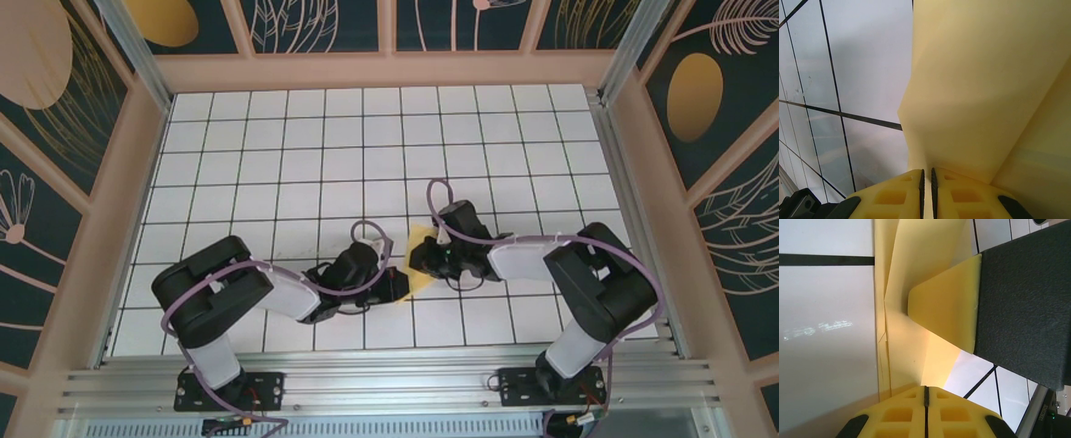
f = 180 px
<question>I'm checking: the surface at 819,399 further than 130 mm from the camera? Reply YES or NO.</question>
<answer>NO</answer>
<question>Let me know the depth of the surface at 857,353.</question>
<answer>about 76 mm</answer>
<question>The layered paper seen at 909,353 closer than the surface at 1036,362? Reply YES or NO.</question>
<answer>NO</answer>
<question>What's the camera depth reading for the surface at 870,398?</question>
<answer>about 80 mm</answer>
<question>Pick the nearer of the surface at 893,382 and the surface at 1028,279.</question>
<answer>the surface at 1028,279</answer>
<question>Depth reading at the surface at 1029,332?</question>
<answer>about 59 mm</answer>
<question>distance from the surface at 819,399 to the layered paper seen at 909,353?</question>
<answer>about 46 mm</answer>
